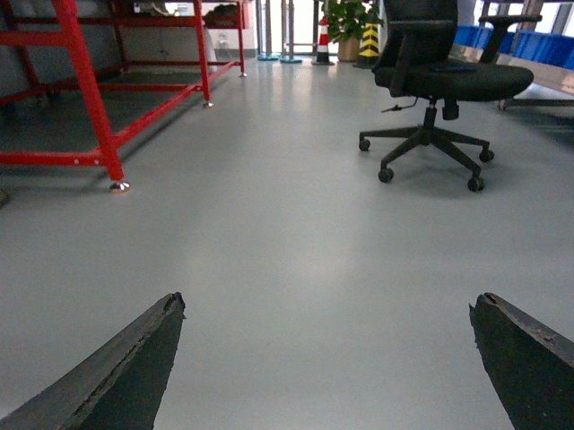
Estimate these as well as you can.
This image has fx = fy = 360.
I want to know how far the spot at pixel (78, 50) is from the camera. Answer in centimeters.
It's 116.1 cm away.
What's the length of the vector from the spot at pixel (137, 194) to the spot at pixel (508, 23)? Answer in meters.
Somewhere around 1.701 m.
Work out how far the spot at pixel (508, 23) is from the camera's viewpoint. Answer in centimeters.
It's roughly 151.4 cm from the lens.
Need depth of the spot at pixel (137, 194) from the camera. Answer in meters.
About 1.427 m from the camera.
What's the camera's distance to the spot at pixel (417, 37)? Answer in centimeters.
Maybe 129.9 cm.
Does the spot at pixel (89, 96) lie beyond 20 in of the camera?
yes
